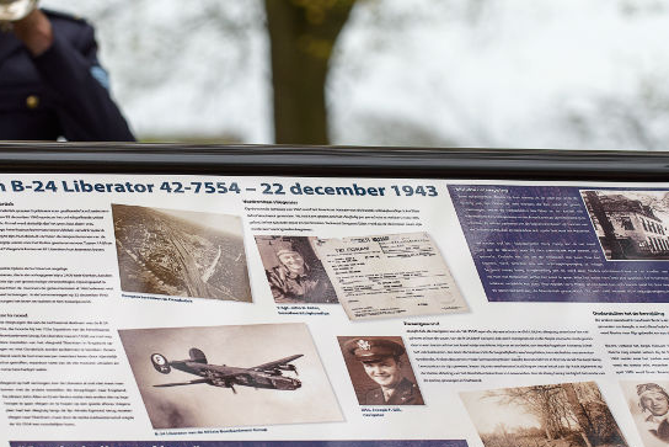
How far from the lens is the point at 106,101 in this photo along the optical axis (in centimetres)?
295

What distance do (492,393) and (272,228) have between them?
430mm

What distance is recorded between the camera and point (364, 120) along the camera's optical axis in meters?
24.4

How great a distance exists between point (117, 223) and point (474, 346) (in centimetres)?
58

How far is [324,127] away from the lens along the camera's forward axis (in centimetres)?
1365

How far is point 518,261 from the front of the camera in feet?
6.96

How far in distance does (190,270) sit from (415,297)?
1.17 ft

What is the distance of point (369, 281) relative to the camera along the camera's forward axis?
2.05 metres

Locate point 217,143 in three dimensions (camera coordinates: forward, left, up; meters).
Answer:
(2.16, 0.20, 0.13)

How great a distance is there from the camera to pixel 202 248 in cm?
201

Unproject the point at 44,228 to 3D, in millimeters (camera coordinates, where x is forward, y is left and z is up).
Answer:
(1952, 438, -7)

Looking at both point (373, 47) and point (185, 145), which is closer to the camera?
point (185, 145)

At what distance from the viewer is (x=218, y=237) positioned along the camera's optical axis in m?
2.03

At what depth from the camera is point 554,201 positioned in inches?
87.2

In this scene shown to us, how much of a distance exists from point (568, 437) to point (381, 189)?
511 millimetres

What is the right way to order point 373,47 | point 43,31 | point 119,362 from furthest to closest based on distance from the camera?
point 373,47
point 43,31
point 119,362

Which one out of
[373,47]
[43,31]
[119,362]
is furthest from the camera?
[373,47]

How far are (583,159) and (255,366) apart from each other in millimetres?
721

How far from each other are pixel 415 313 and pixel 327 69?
40.1 feet

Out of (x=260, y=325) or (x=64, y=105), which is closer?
(x=260, y=325)

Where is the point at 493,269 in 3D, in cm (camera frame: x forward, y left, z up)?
(210, -26, -7)

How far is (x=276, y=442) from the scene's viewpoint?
1.85 meters

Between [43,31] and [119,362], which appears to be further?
[43,31]
